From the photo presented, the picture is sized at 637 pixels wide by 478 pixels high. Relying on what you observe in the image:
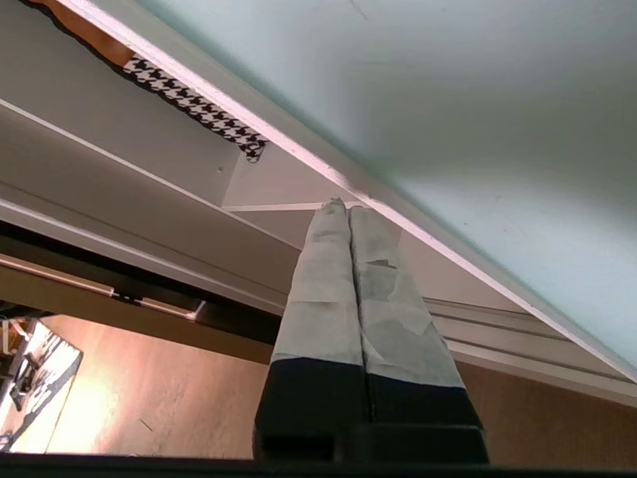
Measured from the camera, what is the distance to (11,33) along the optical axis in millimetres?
495

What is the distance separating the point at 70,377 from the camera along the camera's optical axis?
2.343m

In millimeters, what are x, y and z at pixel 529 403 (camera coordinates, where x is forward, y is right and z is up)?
(728, 358, -281)

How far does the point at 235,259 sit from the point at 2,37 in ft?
1.393

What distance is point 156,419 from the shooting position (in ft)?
5.113

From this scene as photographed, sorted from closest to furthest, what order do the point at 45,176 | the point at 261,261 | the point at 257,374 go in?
the point at 45,176, the point at 261,261, the point at 257,374

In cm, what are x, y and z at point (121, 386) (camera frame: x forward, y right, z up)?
(187.8, -89.1, -66.6)

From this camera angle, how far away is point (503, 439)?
2.417 ft

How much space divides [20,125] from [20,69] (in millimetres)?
67

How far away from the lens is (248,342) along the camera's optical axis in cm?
85.3

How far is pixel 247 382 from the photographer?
127.4 cm

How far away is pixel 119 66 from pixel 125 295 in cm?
40.5

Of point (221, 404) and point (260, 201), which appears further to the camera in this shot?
point (221, 404)

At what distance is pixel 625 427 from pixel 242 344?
2.104 ft

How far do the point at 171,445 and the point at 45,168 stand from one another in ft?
3.953

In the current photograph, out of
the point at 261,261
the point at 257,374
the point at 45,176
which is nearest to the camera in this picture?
the point at 45,176

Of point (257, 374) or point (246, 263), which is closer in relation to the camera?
point (246, 263)

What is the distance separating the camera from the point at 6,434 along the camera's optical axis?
8.885 ft

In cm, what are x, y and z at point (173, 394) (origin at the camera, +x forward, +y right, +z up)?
(154.5, -53.6, -57.4)

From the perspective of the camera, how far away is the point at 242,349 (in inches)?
33.29

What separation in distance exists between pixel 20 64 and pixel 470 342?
76.7cm

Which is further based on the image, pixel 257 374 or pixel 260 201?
pixel 257 374

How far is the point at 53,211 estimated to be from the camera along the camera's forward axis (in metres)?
0.548
